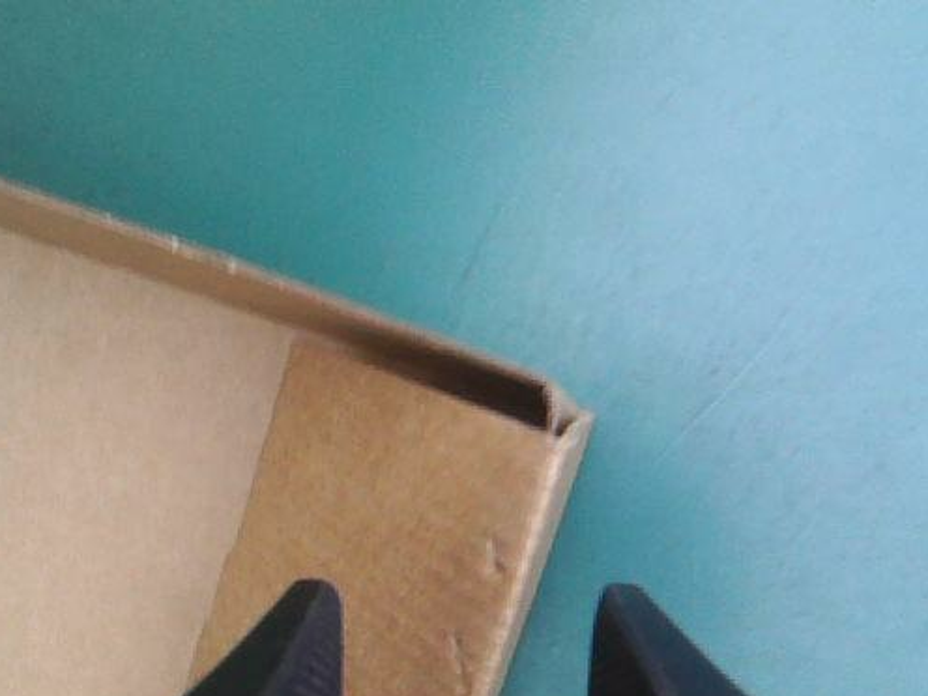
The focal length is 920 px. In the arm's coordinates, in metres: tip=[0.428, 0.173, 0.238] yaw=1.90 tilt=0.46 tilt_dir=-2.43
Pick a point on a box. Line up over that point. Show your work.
Box: pixel (126, 431)
Spot straight below the gripper: (551, 548)
Gap right in the image ≈ -0.134 m
Gap up in the image ≈ 0.033 m
Image right, in the arm's axes = (cos(yaw), sin(yaw)) = (cos(1.90), sin(1.90)) = (-0.323, 0.946)
Image up, in the arm's axes = (-sin(yaw), cos(yaw)) = (-0.946, -0.323)
Move = gap right · image right + gap up · image up = -0.134 · (-0.323, 0.946) + 0.033 · (-0.946, -0.323) = (0.012, -0.137) m
New position = tip + move = (0.428, 0.173) + (0.012, -0.137) = (0.440, 0.036) m
Length of the move = √(0.012² + (-0.137)²) = 0.138 m
Already lined up (within 0.02 m)? 0.138 ≥ 0.02, so no
